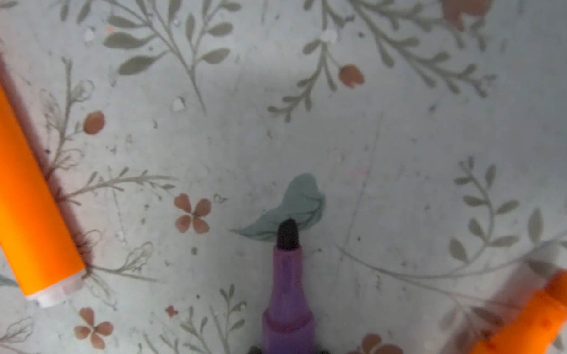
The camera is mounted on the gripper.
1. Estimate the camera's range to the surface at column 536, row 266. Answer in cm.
approx. 7.9 cm
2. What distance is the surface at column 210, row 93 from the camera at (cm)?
approx. 8.7 cm
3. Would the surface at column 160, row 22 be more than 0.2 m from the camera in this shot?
no
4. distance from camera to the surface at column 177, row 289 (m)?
approx. 0.097 m
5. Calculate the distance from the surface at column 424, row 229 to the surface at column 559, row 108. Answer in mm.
approx. 41 mm
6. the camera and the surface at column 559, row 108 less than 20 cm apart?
yes
